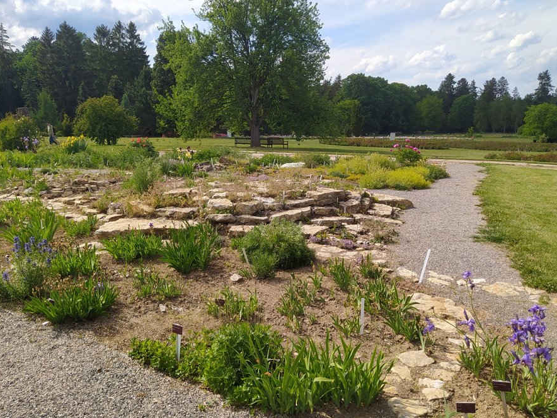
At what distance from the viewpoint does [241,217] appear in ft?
22.1

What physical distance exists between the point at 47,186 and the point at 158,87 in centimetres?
3693

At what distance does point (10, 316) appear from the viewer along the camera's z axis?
387 cm

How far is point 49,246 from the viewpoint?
494cm

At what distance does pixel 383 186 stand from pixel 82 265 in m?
9.06

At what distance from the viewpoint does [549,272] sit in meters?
5.07

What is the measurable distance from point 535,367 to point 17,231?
20.3 ft

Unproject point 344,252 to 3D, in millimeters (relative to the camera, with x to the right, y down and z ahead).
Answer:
(943, 619, 5698)

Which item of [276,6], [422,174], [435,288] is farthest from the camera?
[276,6]

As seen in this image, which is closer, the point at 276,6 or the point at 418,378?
the point at 418,378

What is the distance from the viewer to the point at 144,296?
424 cm

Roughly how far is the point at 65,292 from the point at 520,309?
4559mm

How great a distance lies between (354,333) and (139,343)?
184 cm

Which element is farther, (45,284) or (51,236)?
(51,236)

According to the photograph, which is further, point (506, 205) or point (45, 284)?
point (506, 205)

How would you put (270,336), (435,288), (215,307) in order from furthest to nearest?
(435,288)
(215,307)
(270,336)

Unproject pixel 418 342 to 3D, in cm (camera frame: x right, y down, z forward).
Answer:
(120, 115, 344)

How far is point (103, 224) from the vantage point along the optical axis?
642 centimetres

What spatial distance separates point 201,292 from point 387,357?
2.10 m

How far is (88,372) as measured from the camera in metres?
2.98

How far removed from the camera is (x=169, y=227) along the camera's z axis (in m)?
5.89

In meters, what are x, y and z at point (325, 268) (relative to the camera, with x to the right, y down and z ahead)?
(0.57, 0.73, 4.90)

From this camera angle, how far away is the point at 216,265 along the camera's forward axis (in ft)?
16.9
